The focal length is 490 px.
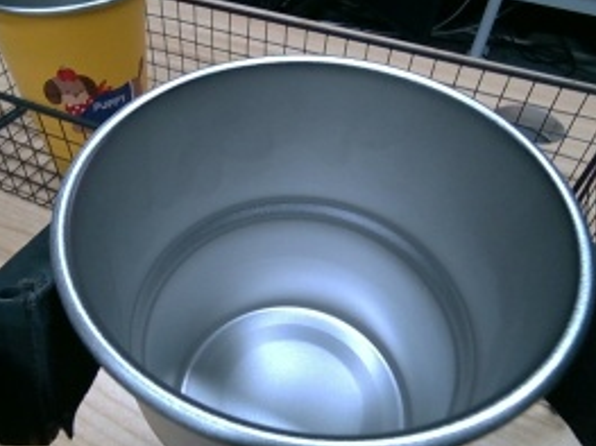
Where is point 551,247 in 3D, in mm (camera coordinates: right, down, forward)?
(37, 4, 75)

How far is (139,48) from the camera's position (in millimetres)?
249

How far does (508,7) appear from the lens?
6.100ft

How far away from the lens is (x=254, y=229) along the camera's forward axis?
0.107 metres

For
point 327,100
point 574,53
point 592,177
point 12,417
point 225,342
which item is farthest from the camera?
point 574,53

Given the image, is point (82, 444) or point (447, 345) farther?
point (82, 444)

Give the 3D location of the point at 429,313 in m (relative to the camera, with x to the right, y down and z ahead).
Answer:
(0.026, 0.018, 0.102)

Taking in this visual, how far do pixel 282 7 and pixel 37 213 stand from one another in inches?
63.63

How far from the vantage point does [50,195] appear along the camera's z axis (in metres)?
0.281

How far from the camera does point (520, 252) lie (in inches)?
3.22

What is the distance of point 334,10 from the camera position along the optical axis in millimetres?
1968

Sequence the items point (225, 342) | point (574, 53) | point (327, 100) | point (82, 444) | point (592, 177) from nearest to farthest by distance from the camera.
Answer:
point (327, 100) < point (225, 342) < point (82, 444) < point (592, 177) < point (574, 53)

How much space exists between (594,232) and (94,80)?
286mm

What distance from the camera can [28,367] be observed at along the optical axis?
0.204 ft

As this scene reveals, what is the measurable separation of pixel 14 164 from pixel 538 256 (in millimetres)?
312

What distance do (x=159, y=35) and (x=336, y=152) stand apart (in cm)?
39.1

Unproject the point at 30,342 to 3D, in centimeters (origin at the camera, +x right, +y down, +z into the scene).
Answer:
(-3.4, 1.5, 6.1)

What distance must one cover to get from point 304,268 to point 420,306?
0.027m

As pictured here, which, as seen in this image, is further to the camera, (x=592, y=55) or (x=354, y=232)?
(x=592, y=55)

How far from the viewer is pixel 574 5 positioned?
148.6 cm

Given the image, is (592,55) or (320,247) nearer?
(320,247)

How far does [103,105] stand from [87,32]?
41mm

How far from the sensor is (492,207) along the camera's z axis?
8.7 centimetres
